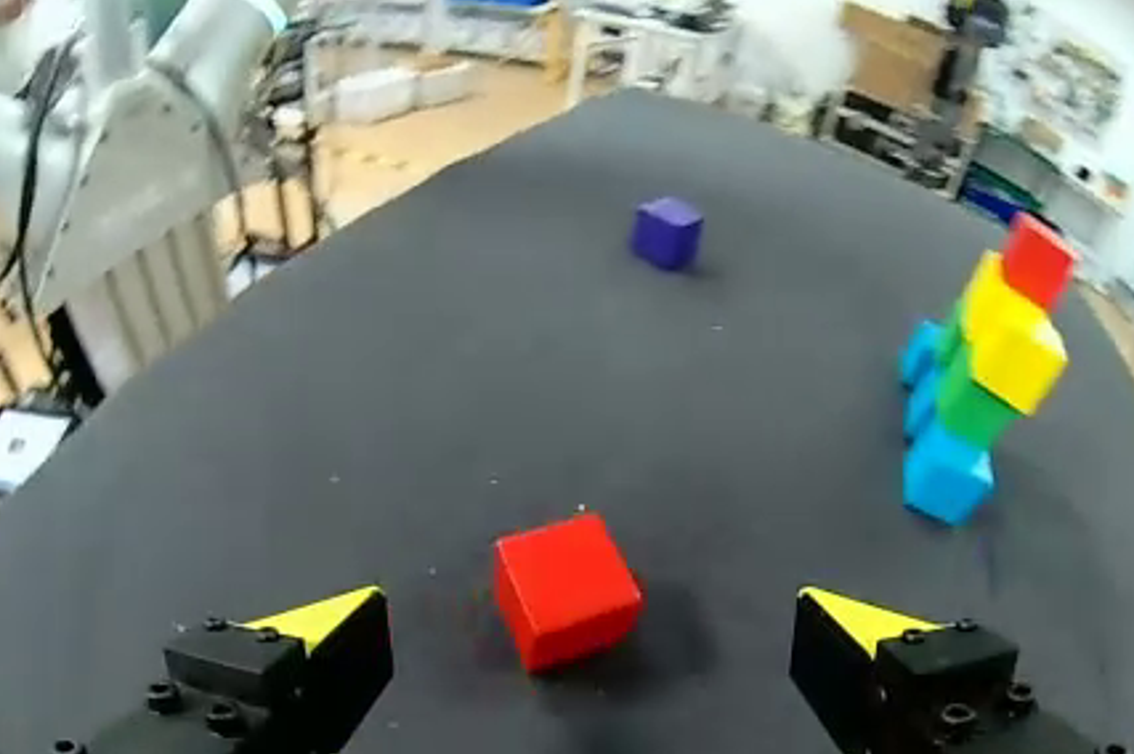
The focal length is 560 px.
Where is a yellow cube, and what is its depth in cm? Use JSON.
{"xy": [1015, 351], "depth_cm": 18.1}
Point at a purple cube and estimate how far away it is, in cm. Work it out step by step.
Pixel: (667, 226)
Opposite edges: (636, 228), (698, 240)
Apparent span = sqrt((698 - 636)^2 + (240 - 228)^2) = 63 px
Real span: about 3.7 cm
Distance from the camera = focal length * real span / apparent span = 560 * 3.7 / 63 = 32.9 cm
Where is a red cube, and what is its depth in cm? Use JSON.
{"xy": [1039, 261], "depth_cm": 18.9}
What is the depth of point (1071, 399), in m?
0.315
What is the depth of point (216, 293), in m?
0.492
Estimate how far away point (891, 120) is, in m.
3.026
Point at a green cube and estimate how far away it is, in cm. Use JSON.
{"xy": [970, 407], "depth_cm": 20.3}
